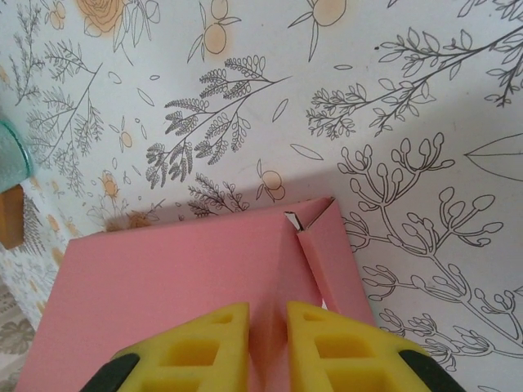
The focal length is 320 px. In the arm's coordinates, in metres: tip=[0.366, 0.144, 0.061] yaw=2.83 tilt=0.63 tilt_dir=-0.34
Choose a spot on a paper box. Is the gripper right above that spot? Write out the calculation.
Paper box: pixel (163, 278)
Spot straight below the gripper: (268, 316)
Error right in the image: about -0.059 m
Error up in the image: about -0.016 m, after correcting for the viewing angle (in raw pixels, the point is above the landing spot)
Image right, in the arm's axes = (cos(yaw), sin(yaw)) = (cos(2.83), sin(2.83)) = (-0.952, 0.307)
Image up, in the arm's axes = (-sin(yaw), cos(yaw)) = (-0.307, -0.952)
Move = error right * image right + error up * image up = -0.059 * (-0.952, 0.307) + (-0.016) * (-0.307, -0.952) = (0.061, -0.003) m
Goal = tip + move = (0.366, 0.144) + (0.061, -0.003) = (0.427, 0.141) m
Length of the move = sqrt(0.061^2 + (-0.003)^2) = 0.061 m
Lined up (within 0.02 m)? 0.061 >= 0.02, so no
